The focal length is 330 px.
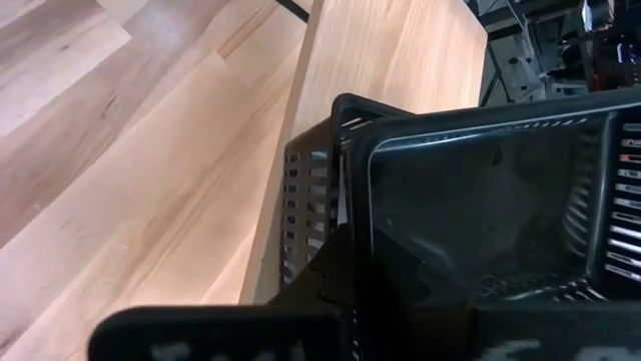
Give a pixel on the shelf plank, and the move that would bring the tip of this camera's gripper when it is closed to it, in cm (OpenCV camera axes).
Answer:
(391,60), offset (3.1, -9.7, 10.0)

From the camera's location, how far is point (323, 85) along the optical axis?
0.172 meters

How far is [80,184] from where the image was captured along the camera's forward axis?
0.222 m

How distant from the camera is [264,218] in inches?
6.12

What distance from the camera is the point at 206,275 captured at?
0.281 meters

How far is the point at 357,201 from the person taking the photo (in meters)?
0.088

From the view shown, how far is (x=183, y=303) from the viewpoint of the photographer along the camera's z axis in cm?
26.8

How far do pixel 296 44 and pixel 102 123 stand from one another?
19.7 centimetres

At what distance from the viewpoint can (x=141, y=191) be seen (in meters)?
0.247

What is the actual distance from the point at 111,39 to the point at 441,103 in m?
0.247

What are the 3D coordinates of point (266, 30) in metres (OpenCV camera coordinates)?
(-0.058, -0.147, 0.315)

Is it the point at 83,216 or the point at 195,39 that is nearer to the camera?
the point at 83,216

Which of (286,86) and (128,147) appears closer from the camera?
(128,147)

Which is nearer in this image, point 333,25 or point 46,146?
point 333,25

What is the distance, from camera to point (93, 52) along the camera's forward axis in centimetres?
22.5

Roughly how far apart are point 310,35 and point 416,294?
0.149 metres

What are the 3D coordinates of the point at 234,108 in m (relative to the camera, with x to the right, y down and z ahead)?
(-0.084, -0.067, 0.296)

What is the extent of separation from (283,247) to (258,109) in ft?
0.642
